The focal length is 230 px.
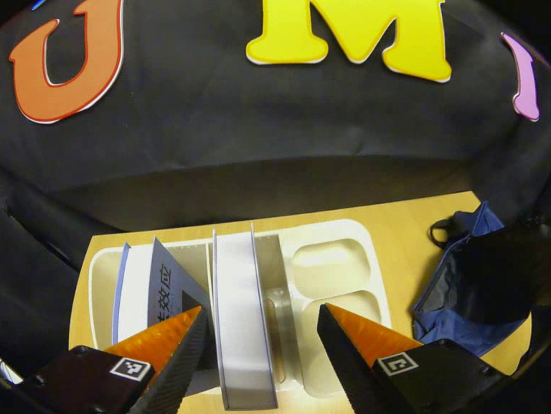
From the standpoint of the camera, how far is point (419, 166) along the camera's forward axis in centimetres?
40.0

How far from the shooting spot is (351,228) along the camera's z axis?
22.9 centimetres

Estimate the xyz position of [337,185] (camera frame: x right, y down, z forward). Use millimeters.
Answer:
(116, -47, 417)

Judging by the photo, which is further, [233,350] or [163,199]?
[163,199]

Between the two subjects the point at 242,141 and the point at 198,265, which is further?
the point at 242,141

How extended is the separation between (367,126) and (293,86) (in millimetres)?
140

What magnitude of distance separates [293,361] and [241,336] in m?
0.22

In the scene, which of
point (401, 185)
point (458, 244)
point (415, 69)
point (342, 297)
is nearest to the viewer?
point (342, 297)

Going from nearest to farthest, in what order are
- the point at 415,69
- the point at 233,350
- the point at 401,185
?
the point at 233,350
the point at 415,69
the point at 401,185

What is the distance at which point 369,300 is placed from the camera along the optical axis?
0.657 ft

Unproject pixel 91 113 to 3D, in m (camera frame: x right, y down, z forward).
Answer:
(-0.270, -0.164, 0.233)

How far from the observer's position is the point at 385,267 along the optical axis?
37.8cm

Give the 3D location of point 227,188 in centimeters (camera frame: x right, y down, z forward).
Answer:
(-8.2, -3.6, 38.7)

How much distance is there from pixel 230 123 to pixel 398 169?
1.065 feet

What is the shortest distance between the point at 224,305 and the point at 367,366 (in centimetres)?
9.4

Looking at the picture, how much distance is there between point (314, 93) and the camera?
0.925 ft

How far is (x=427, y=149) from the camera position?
0.37 m

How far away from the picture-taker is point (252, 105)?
28.5cm

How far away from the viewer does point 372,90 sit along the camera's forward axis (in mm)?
283

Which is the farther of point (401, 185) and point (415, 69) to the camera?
point (401, 185)

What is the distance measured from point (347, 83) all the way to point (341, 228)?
23.2 centimetres

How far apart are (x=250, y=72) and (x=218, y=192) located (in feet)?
0.76

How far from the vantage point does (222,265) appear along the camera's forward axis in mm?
152
